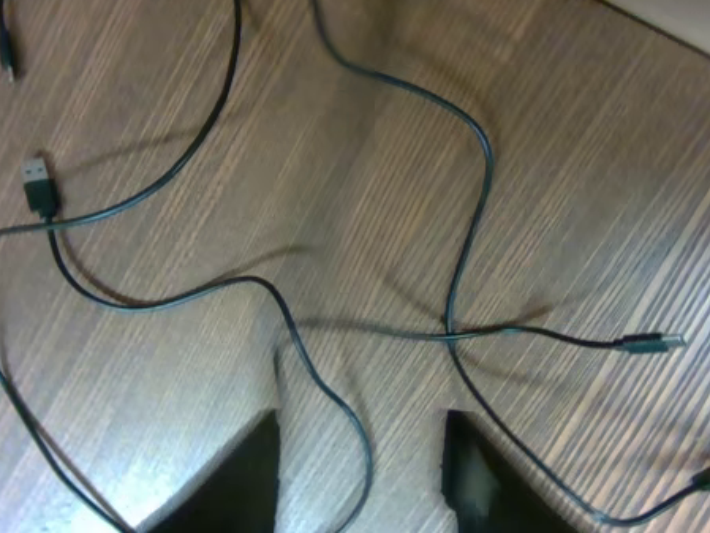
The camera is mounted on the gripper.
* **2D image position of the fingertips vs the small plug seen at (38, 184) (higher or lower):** lower
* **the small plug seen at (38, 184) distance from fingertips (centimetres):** 27.6
